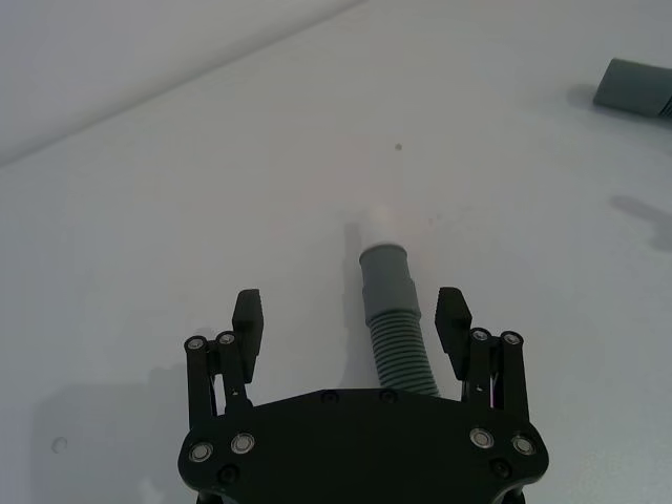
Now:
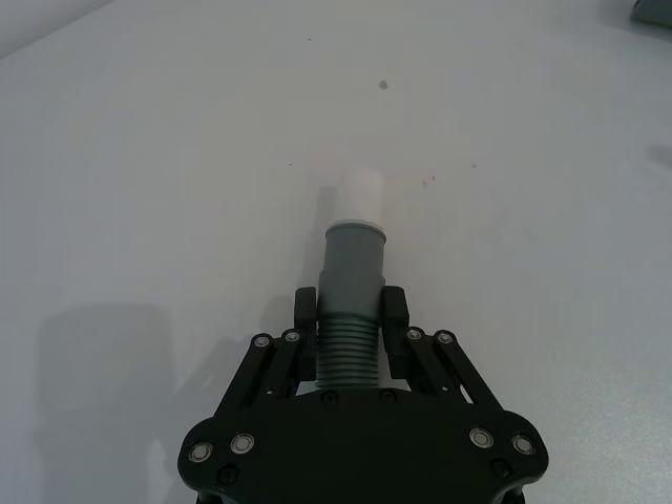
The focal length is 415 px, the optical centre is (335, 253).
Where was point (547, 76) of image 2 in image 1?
[530, 143]
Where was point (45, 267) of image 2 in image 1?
[127, 281]
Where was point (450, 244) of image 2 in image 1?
[453, 268]
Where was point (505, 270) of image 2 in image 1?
[498, 289]
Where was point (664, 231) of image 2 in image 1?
[626, 261]
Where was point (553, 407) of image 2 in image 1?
[539, 395]
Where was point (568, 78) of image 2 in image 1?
[547, 145]
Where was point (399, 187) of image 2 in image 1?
[412, 225]
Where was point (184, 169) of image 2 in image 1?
[239, 210]
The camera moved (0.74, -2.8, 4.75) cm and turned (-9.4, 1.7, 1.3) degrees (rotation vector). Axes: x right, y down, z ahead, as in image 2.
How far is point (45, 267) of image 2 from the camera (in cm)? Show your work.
In image 1: (127, 281)
Lens distortion: small
Without the rotation = (127, 281) rotated by (9.4, -1.7, -1.3) degrees = (111, 218)
Shift in x = 111 - 45 = 66 px
Pixels from centre = 111 - 335 = -224 px
Depth = (focal length * move right - pixels from centre * move ahead) / shift = (415 * 0.74 - (-224) * 4.75) / 66 = (307.1 - (-1064)) / 66 = 1371.1 / 66 = 20.8 cm
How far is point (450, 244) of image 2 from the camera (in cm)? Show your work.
In image 1: (453, 268)
Lens distortion: small
Without the rotation = (453, 268) rotated by (9.4, -1.7, -1.3) degrees = (440, 197)
Shift in y = 197 - 244 = -47 px
Pixels from centre = 197 - 253 = -56 px
Depth = (focal length * move down - pixels from centre * move ahead) / shift = (415 * (-2.8) - (-56) * 4.75) / (-47) = (-1162 - (-266)) / (-47) = -896 / (-47) = 19.1 cm
